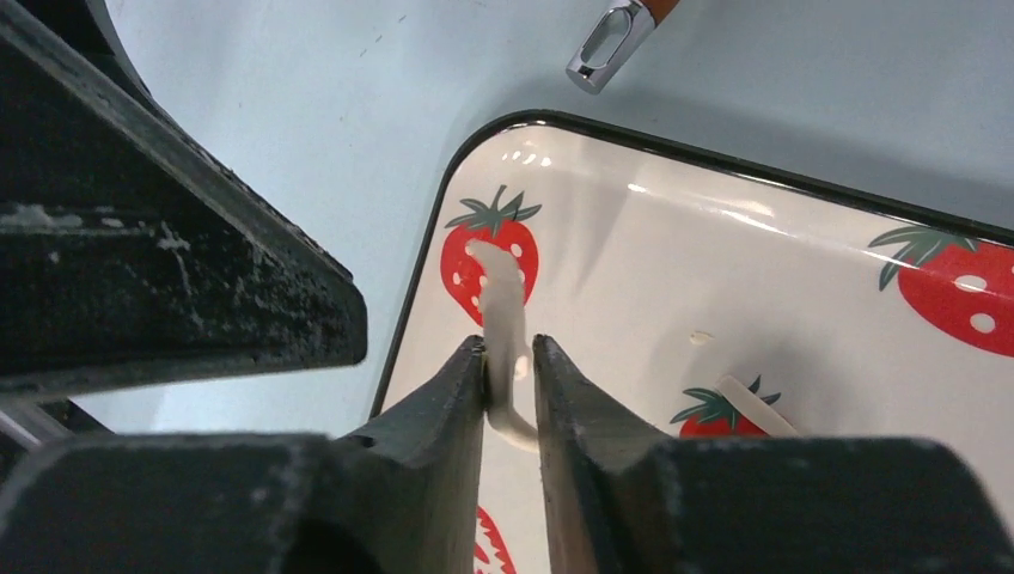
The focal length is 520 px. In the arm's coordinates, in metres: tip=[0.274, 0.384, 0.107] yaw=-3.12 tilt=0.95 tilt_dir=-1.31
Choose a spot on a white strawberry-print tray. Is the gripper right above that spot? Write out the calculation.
White strawberry-print tray: pixel (713, 268)
Spot straight below the gripper: (509, 348)
Error right in the image ~ 0.060 m
Error up in the image ~ 0.028 m
Image right, in the arm's axes = (cos(yaw), sin(yaw)) = (cos(-3.12), sin(-3.12)) = (-1.000, -0.022)
Image up, in the arm's axes = (-sin(yaw), cos(yaw)) = (0.022, -1.000)
Move = error right * image right + error up * image up = 0.060 * (-1.000, -0.022) + 0.028 * (0.022, -1.000) = (-0.059, -0.029) m
Goal = tip + move = (0.274, 0.384) + (-0.059, -0.029) = (0.215, 0.355) m
Distance to move = sqrt((-0.059)**2 + (-0.029)**2) = 0.066 m
Lined up (within 0.02 m)? 0.066 >= 0.02, so no
